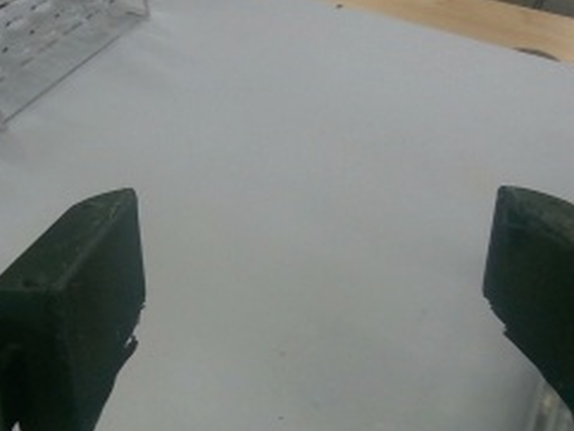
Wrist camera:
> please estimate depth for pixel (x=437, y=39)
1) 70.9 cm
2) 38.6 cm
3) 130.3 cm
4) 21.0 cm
2)
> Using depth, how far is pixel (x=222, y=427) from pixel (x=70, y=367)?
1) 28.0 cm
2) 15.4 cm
2)
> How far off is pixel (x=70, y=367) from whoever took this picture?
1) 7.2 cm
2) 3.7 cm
1)
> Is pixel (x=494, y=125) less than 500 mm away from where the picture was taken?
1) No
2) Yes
2)
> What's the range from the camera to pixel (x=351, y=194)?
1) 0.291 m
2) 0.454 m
1)
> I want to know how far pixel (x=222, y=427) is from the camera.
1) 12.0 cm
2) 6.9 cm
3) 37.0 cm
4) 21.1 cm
4)
